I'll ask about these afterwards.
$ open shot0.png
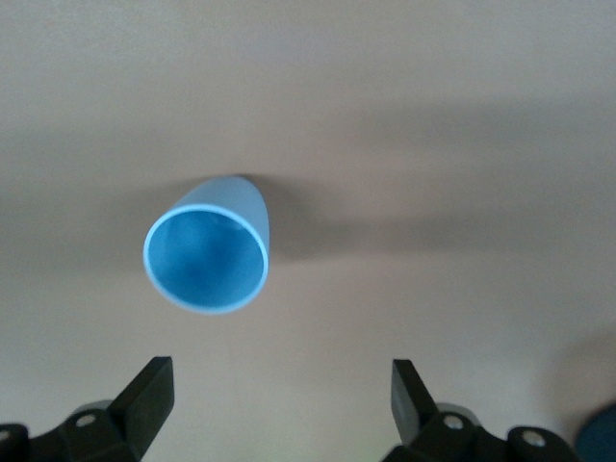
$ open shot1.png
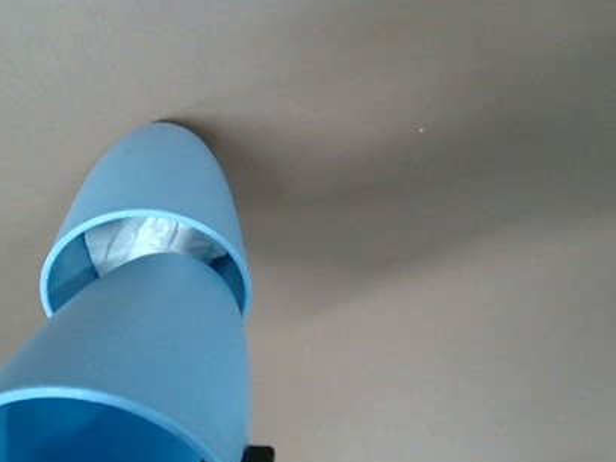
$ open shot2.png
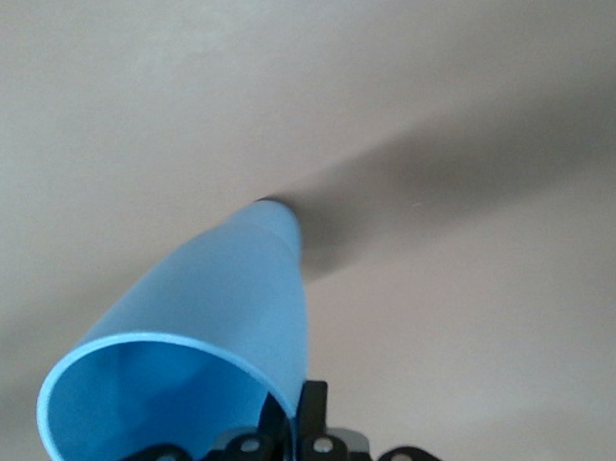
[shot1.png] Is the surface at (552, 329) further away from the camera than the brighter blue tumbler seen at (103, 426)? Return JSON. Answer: {"result": true}
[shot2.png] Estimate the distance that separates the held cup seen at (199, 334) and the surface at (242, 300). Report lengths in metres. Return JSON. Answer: {"result_m": 0.024}
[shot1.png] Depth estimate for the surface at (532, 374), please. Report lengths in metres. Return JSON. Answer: {"result_m": 0.371}
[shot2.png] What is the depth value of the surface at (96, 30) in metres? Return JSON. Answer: {"result_m": 0.374}
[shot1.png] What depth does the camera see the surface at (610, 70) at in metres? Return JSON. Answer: {"result_m": 0.286}
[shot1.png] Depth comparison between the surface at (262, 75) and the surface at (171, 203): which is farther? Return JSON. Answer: {"result": "surface at (262, 75)"}
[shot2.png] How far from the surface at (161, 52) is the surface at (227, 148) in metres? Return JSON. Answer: {"result_m": 0.087}
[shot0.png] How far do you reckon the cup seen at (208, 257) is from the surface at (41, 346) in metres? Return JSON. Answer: {"result_m": 0.255}
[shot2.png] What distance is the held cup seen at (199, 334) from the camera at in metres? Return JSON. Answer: {"result_m": 0.124}
